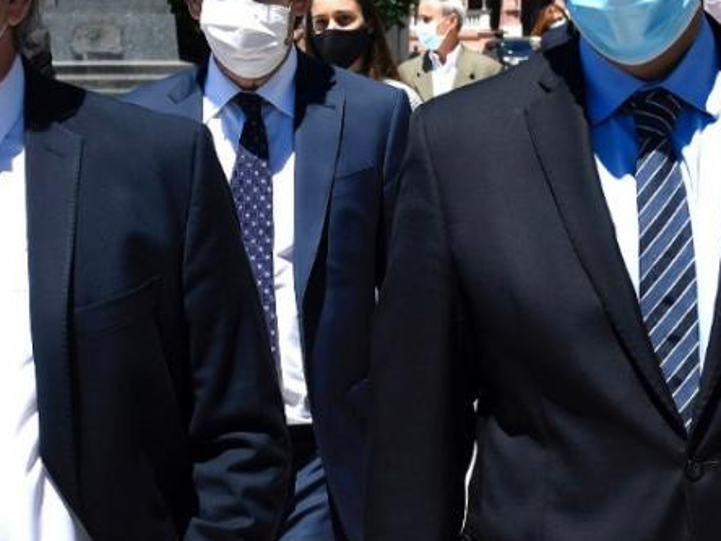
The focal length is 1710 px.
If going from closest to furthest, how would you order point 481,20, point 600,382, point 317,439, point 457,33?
point 600,382, point 317,439, point 457,33, point 481,20

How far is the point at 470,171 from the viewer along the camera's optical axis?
232 cm

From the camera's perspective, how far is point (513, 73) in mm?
2428

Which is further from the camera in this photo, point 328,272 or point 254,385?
point 328,272

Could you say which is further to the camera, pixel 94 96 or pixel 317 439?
pixel 317 439

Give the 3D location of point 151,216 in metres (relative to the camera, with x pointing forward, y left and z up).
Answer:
(2.45, 0.30, 0.08)

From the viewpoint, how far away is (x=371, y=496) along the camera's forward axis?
7.79 feet

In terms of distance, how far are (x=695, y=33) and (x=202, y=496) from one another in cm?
95

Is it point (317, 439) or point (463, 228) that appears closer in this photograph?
point (463, 228)

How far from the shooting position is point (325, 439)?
3.87 metres

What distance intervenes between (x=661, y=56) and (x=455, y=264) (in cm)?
42

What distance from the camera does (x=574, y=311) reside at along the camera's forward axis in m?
2.22

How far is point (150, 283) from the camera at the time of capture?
2.42 metres

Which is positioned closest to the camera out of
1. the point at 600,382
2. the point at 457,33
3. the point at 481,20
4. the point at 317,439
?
the point at 600,382

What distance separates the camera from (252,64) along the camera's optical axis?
4.24 meters

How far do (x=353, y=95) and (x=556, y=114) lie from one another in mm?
1951

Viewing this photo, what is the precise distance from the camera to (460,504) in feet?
7.80

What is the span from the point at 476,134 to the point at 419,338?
0.29 metres

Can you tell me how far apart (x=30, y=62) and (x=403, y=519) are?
984 mm

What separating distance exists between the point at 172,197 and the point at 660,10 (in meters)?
0.73

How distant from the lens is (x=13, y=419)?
2327mm

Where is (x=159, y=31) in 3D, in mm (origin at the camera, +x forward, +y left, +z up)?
(20999, 2478, 2956)

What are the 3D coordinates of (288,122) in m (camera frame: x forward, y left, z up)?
(4.20, 0.18, 0.36)
